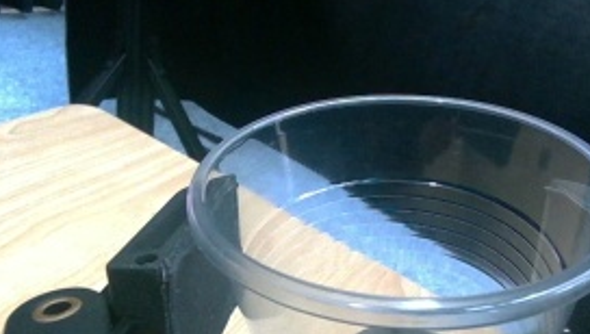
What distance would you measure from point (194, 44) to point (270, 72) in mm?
298

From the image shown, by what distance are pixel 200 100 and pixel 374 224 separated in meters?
1.460

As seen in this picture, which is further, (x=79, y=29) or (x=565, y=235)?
(x=79, y=29)

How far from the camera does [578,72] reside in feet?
2.911

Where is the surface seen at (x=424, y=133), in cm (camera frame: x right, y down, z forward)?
(3.3, -0.8, 11.7)

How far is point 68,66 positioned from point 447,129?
141.6 centimetres

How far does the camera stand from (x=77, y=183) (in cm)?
38.6

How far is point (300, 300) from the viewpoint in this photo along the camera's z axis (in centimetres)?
6.0

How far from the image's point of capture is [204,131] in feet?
5.153

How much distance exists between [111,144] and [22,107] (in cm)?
134.2

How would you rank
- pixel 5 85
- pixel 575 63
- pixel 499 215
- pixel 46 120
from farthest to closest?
1. pixel 5 85
2. pixel 575 63
3. pixel 46 120
4. pixel 499 215

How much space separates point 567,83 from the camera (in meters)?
0.903

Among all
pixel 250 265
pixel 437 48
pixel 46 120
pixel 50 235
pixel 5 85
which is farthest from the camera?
pixel 5 85

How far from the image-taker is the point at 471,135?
0.108 metres

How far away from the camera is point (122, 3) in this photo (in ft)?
4.354

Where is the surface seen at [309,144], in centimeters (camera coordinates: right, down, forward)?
(0.4, -0.5, 11.5)

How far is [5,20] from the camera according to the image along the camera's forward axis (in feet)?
6.925

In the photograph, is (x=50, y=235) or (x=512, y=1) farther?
(x=512, y=1)

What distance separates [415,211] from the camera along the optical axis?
0.130 metres

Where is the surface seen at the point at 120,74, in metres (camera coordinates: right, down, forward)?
(-0.484, -0.256, 1.401)

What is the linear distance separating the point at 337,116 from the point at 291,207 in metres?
0.025

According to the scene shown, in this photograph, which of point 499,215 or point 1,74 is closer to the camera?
point 499,215

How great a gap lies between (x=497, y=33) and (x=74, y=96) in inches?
44.26
